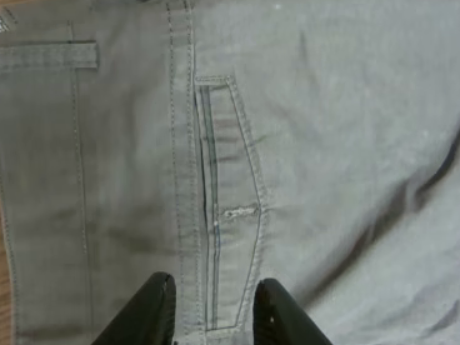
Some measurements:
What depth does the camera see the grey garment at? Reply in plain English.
Close to 21.0 centimetres.
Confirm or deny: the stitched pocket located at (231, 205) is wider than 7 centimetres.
No.
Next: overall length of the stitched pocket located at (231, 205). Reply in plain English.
I make the stitched pocket located at (231, 205) about 13.2 centimetres.
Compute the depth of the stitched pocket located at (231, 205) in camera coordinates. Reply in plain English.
About 20.8 centimetres.
